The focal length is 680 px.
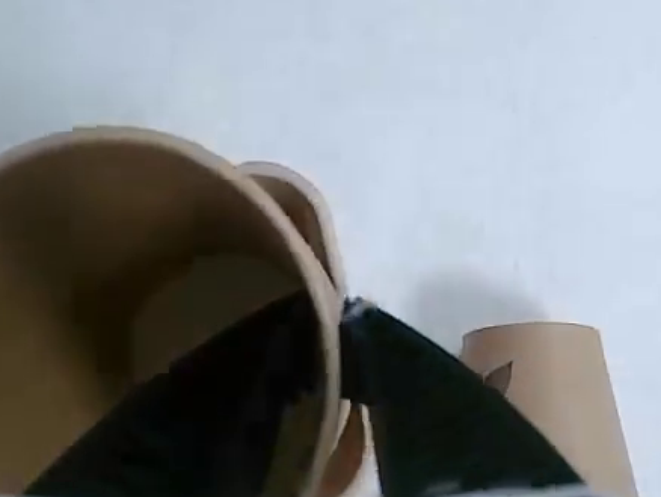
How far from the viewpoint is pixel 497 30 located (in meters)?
0.31

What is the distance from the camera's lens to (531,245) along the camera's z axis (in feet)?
0.97

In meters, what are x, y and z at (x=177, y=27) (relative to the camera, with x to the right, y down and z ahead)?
(-0.073, -0.105, 0.321)

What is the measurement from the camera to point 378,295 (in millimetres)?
296

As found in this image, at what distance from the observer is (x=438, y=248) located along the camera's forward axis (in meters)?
0.30

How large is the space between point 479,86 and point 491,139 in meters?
0.03

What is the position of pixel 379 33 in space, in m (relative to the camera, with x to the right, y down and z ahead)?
(0.023, -0.101, 0.315)

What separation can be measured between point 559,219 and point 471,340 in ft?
0.26

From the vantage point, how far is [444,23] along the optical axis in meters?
0.31

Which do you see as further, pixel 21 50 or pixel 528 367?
pixel 21 50

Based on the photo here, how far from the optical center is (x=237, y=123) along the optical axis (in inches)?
12.29

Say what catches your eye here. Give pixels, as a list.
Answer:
- top cup (67,293)

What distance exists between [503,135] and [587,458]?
143mm

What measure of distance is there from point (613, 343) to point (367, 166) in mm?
129

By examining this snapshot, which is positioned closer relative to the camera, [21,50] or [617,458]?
[617,458]

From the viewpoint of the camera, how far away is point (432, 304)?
0.964 ft

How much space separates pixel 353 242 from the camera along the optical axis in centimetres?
30.0
